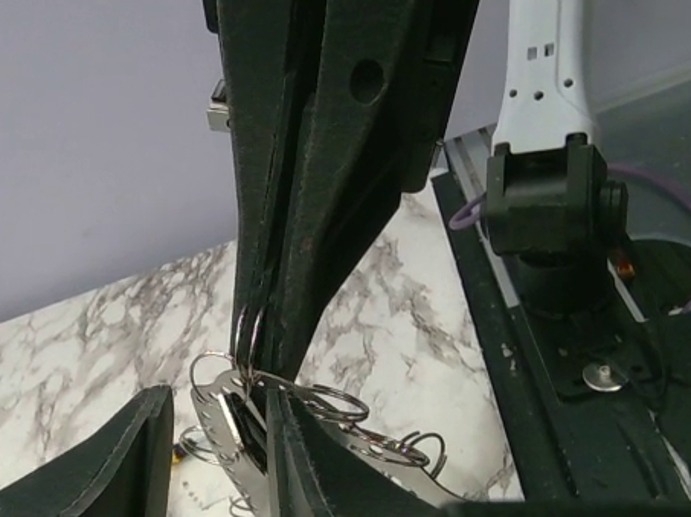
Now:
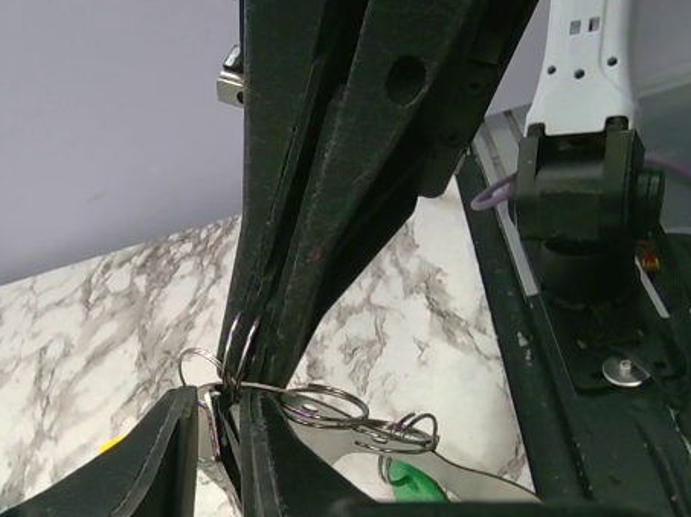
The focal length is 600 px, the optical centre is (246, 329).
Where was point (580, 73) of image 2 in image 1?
[539, 95]
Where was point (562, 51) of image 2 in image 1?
[521, 75]
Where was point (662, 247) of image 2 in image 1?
[633, 254]
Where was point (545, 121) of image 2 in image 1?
[509, 140]
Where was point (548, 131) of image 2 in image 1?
[513, 150]
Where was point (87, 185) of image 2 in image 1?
[79, 221]
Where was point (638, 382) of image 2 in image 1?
[618, 386]
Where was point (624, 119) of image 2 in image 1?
[583, 135]
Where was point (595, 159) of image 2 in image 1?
[559, 174]
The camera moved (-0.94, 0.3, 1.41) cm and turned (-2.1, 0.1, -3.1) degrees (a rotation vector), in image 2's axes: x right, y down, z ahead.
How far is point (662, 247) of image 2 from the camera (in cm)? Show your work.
In image 1: (633, 254)
Lens distortion: too large to triangulate
Depth by eye ≈ 48.1 cm
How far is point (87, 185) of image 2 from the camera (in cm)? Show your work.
In image 1: (79, 221)
Lens distortion: small
Without the rotation = (79, 221) rotated by (2.1, -0.1, 3.1) degrees = (83, 189)
Shift in x = 83 − 87 = -4 px, too small to triangulate
Depth by eye ≈ 81.2 cm
